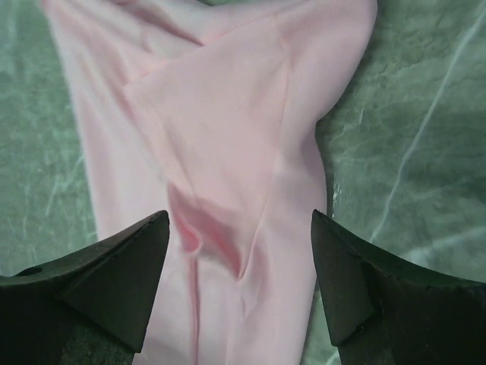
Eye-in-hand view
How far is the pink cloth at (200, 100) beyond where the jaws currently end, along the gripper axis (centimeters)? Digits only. 10.4
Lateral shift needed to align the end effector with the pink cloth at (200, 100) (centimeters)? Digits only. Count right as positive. -3.1
